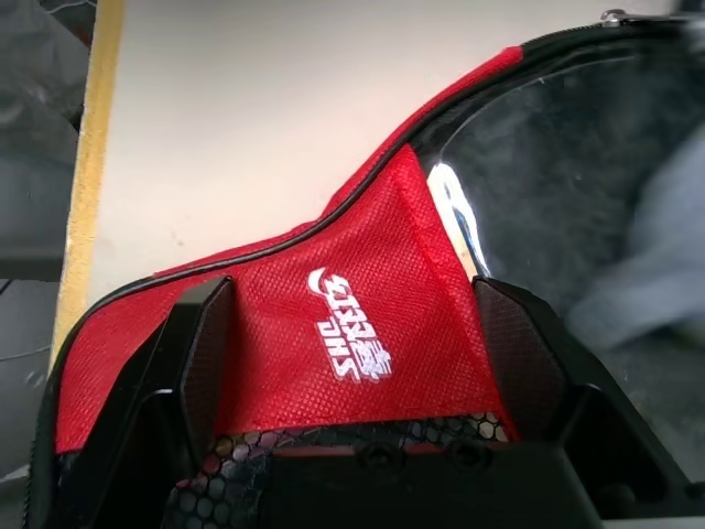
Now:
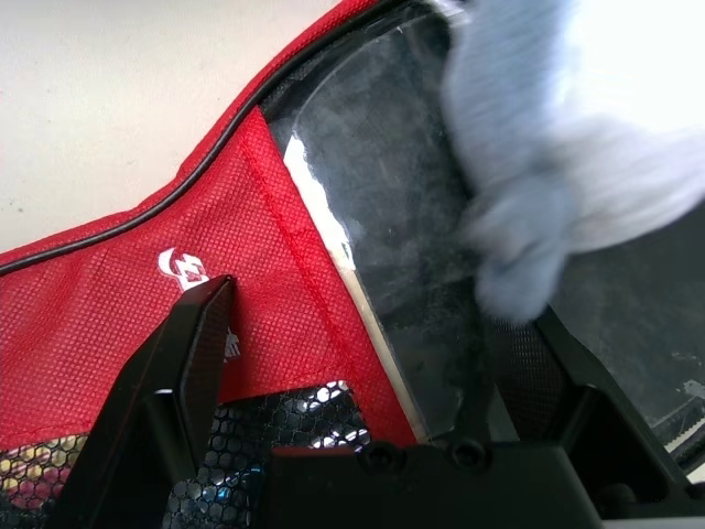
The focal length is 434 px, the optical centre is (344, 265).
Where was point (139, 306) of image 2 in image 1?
[283, 320]
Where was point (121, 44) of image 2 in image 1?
[270, 87]
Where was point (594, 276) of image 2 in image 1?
out of view
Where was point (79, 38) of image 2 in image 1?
[235, 82]
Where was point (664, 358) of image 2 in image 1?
out of view
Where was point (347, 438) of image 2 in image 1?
hidden
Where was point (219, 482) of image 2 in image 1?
hidden
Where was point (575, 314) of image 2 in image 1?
out of view
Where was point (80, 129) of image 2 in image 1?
[231, 159]
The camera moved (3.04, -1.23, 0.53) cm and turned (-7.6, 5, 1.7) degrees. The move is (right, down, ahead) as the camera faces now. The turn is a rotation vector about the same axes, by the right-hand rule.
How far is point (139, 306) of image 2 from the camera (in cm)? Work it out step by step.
Match in image 1: (283, 320)
Lens distortion: small
Corrected for the turn = (283, 320) rotated by (7.6, -5, -1.7) degrees = (245, 265)
Shift in x = 245 − 139 = 106 px
Pixels from centre = 245 − 344 = -99 px
Depth = (focal length × move right − pixels from centre × move ahead) / shift = (434 × 3.04 − (-99) × 0.53) / 106 = (1319.36 − (-52.47)) / 106 = 1371.83 / 106 = 12.9 cm
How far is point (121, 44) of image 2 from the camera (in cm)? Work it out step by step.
Match in image 1: (270, 87)
Lens distortion: small
Corrected for the turn = (270, 87) rotated by (7.6, -5, -1.7) degrees = (217, 14)
Shift in x = 217 − 121 = 96 px
Pixels from centre = 217 − 344 = -127 px
Depth = (focal length × move right − pixels from centre × move ahead) / shift = (434 × 3.04 − (-127) × 0.53) / 96 = (1319.36 − (-67.31)) / 96 = 1386.67 / 96 = 14.4 cm
